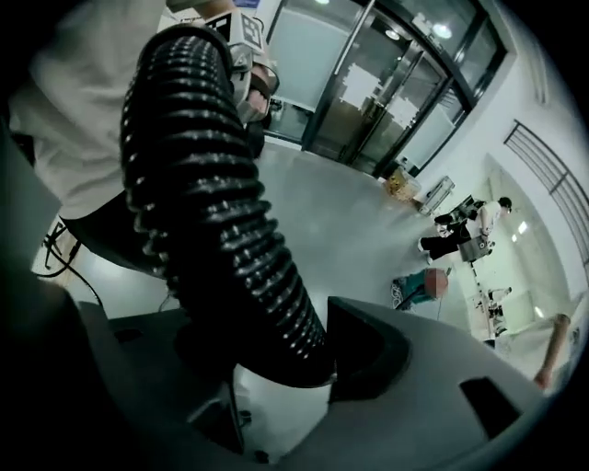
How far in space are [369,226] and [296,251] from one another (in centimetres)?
108.3

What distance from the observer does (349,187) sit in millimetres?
1977

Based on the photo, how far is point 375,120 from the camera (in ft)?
5.464

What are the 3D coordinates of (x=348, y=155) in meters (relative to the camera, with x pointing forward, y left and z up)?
(2.254, -1.043, 1.331)

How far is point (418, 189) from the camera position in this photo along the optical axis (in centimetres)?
222.2

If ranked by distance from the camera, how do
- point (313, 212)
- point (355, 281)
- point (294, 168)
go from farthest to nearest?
point (294, 168), point (313, 212), point (355, 281)

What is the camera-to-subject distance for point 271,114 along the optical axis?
67.64 inches

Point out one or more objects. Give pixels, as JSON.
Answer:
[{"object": "ribbed hose", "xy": [202, 212]}]

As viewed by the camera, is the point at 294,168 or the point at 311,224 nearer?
the point at 311,224

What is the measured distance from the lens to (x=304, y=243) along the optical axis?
47.10 inches

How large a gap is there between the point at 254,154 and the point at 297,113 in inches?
38.65

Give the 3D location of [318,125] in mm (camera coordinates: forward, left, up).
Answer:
(1820, -429, 1585)

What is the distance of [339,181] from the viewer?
1969 mm

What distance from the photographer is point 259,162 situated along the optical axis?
1630mm

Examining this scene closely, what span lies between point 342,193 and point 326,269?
3.804 feet

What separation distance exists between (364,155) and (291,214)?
6.681 ft

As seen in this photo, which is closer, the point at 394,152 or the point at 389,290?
the point at 389,290

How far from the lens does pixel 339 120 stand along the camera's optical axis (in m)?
1.753
